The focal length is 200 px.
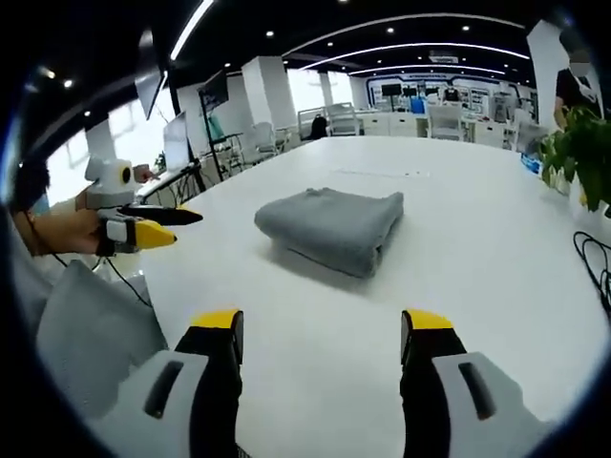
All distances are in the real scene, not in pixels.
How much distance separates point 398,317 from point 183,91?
545.8cm

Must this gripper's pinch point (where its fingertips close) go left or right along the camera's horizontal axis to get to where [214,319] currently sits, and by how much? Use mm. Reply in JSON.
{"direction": "left", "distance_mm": 63}

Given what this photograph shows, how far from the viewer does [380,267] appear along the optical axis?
0.241 m

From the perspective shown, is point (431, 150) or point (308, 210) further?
point (431, 150)

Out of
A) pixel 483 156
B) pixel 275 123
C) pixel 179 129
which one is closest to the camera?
pixel 483 156

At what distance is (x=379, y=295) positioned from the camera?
20.6 centimetres

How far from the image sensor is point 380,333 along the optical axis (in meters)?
0.167

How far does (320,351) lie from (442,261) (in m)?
0.184

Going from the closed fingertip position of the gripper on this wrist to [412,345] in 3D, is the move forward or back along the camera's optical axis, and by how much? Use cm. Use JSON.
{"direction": "back", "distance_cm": 6.1}

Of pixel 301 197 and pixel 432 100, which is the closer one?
pixel 301 197

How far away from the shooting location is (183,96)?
3.280 meters

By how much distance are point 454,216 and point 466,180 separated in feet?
0.630

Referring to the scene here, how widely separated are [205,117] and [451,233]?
6.976 ft

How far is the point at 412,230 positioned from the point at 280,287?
0.697 feet

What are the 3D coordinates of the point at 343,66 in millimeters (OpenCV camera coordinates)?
(957, -5491, 5494)

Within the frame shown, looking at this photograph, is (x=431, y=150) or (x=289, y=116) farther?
(x=289, y=116)

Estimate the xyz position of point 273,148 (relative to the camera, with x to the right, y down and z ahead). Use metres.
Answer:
(-0.741, -1.290, 3.309)

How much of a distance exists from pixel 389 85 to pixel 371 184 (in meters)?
5.989

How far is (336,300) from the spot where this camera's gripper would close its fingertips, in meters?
0.091

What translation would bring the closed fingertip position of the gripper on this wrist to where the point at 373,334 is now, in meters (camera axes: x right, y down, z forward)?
(0.044, 0.053, 0.040)

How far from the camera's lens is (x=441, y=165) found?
0.503 metres

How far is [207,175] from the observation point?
2.044 meters

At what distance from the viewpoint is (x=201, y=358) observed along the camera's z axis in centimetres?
5.5

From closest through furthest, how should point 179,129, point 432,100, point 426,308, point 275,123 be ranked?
point 426,308, point 179,129, point 432,100, point 275,123

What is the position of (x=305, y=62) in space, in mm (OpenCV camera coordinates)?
(-332, -4834, 4686)

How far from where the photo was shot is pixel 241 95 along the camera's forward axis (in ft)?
13.989

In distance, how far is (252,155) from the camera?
3275 mm
